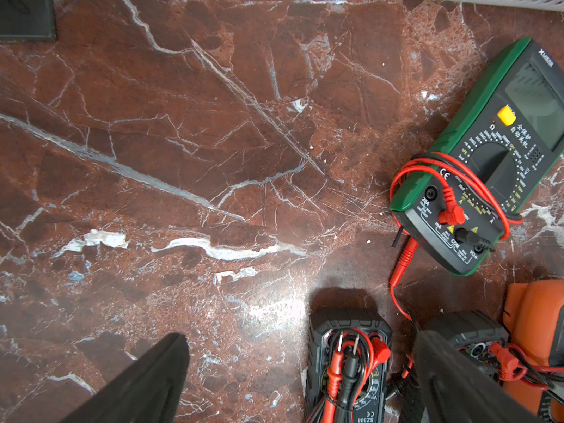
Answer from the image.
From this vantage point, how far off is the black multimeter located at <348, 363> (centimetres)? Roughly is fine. around 16 centimetres
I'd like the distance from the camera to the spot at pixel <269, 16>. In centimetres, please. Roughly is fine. around 18 centimetres
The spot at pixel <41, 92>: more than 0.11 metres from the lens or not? yes
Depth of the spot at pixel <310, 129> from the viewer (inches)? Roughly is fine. around 8 inches
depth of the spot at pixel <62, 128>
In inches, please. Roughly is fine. around 7 inches
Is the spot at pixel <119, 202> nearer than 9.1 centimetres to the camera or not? no
